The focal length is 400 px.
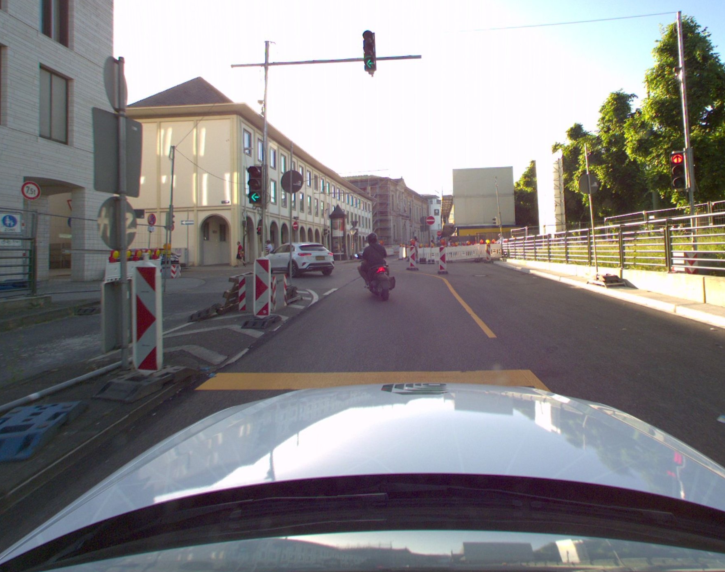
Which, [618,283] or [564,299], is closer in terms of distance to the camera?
[564,299]

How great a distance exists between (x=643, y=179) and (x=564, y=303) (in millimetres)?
17665

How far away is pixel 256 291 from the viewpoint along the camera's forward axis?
7.59 meters

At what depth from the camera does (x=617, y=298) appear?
882 centimetres

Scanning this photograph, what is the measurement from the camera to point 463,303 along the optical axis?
9.04 meters

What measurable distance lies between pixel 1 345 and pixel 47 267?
47.1 ft

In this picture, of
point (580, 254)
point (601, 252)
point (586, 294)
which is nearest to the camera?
point (586, 294)

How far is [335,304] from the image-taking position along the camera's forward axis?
31.4 feet

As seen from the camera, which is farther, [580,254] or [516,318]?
[580,254]

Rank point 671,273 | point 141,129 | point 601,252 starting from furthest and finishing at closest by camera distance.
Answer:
1. point 601,252
2. point 671,273
3. point 141,129

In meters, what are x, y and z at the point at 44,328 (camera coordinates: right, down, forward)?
(-5.55, 0.67, 7.92)

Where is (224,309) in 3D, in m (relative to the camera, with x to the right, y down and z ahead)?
(-2.81, 0.44, 8.84)

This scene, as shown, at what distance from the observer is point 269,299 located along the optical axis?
764 cm

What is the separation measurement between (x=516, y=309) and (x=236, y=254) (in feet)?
82.4

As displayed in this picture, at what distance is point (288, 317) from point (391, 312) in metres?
2.02

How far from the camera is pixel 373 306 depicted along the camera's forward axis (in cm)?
904

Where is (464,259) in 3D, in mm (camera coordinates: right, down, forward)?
(7846, -2013, 29384)

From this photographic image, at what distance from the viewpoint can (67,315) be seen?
29.9 ft

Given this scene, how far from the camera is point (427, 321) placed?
7338mm

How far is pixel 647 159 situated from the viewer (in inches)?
635

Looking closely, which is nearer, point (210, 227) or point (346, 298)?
point (346, 298)

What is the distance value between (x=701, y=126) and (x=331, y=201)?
146 ft

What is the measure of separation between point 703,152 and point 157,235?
109 feet
